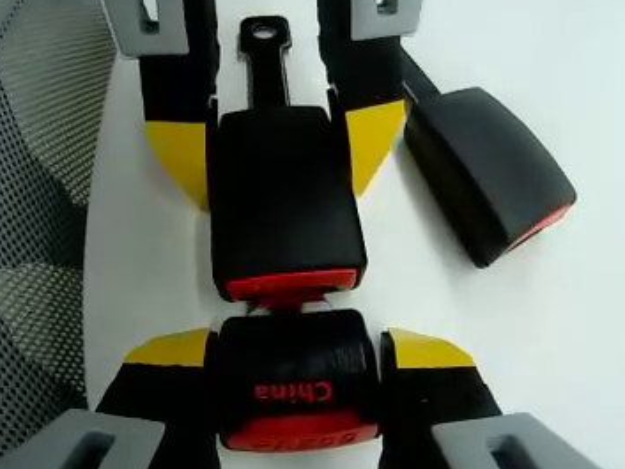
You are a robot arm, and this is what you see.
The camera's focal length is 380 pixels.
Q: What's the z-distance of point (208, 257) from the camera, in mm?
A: 143 mm
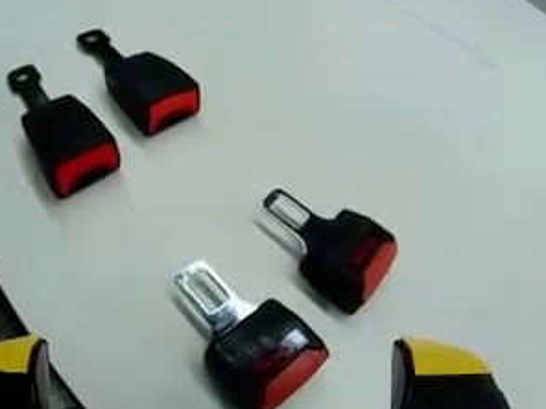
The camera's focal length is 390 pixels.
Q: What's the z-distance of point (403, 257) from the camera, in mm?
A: 272 mm
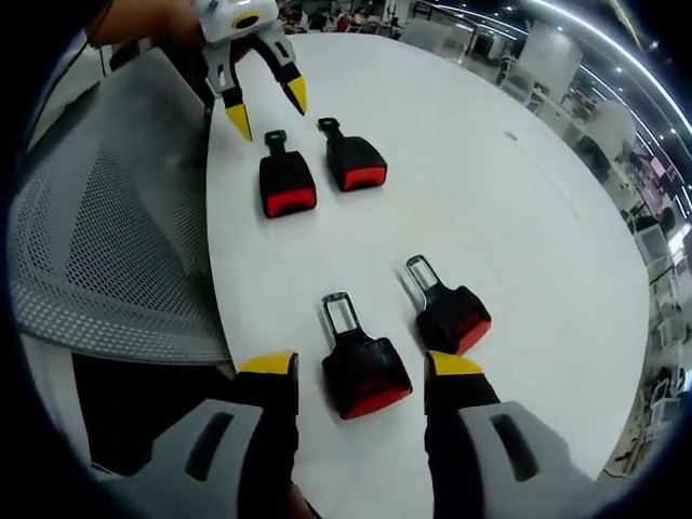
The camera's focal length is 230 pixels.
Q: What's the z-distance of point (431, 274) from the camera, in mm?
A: 197 mm
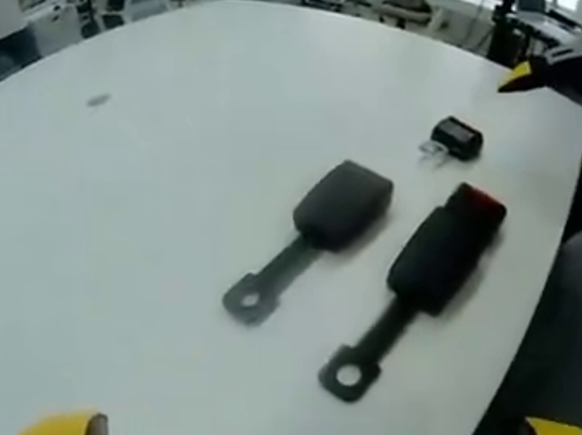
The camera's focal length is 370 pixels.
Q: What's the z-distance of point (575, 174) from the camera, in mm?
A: 369 mm
